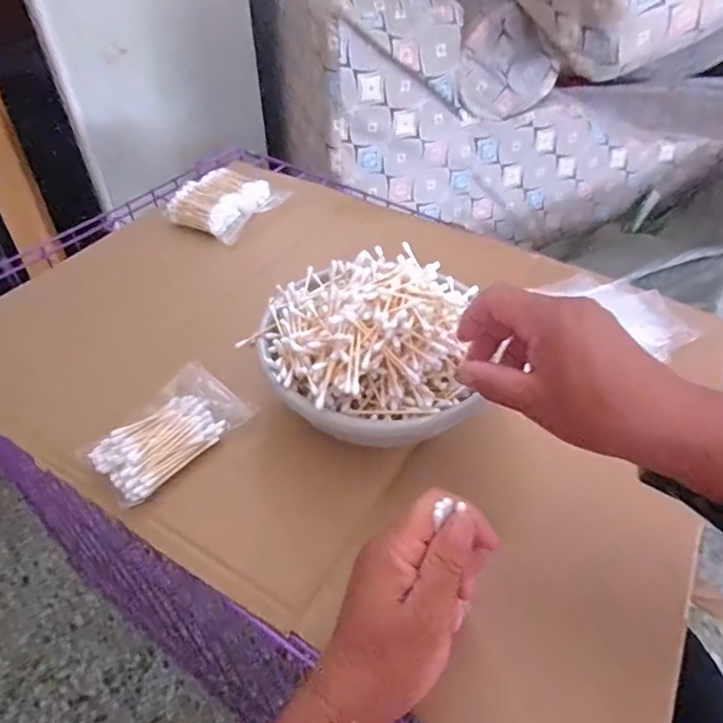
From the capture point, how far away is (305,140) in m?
0.927

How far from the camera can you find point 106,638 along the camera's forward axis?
2.814ft

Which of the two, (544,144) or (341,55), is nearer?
(341,55)

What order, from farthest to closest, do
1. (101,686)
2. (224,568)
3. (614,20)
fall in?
1. (101,686)
2. (614,20)
3. (224,568)

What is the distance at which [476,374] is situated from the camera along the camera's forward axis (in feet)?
1.083

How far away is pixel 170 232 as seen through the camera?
64.8cm

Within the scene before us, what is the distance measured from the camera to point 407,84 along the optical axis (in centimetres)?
76.0

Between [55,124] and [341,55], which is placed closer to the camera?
[341,55]

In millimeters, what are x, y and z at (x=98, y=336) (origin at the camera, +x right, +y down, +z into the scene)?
(-263, -25, 550)

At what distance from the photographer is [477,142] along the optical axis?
860 millimetres

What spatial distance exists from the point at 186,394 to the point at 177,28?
0.770m

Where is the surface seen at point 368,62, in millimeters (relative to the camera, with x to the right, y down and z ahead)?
(9, -394, 724)

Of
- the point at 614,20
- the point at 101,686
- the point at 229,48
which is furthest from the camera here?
the point at 229,48

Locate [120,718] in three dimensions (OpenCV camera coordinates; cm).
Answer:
(-34.7, 51.4, 79.0)

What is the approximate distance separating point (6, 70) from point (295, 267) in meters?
0.763

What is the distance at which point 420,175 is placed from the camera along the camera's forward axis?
34.07 inches

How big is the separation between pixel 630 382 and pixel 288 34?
835 millimetres

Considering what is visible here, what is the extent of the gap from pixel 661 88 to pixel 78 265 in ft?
4.069

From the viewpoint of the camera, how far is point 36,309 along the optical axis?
1.876 ft

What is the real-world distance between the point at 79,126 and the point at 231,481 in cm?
84.4

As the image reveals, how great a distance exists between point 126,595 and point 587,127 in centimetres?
107.1

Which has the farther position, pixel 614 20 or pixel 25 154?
pixel 25 154

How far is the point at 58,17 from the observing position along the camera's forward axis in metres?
0.856
